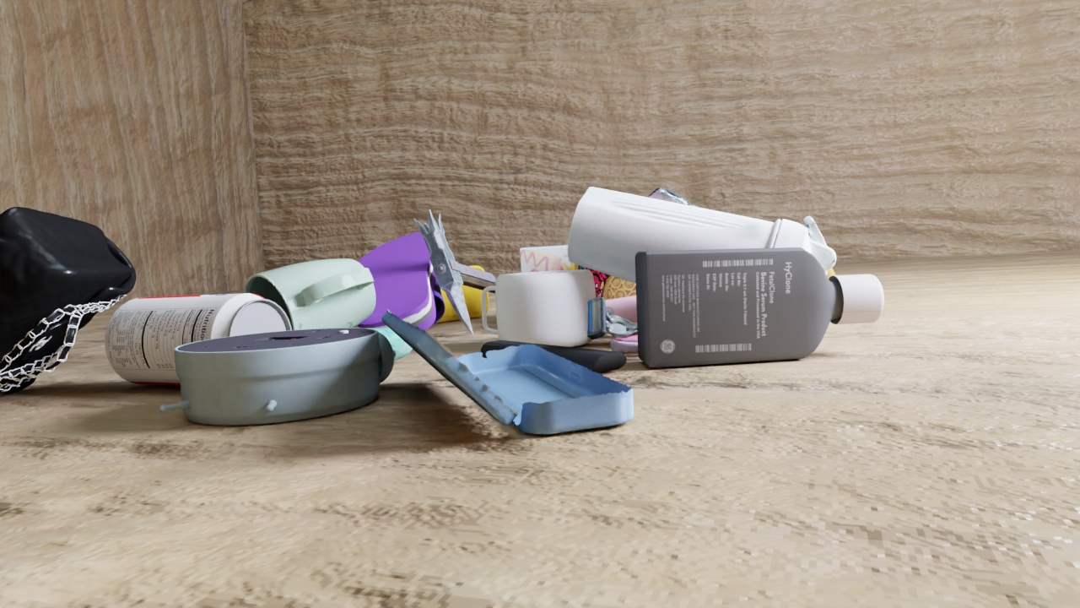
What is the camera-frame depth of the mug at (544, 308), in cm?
72.9
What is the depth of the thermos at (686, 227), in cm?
67.6
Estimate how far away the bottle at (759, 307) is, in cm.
57.0
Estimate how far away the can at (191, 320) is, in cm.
59.2
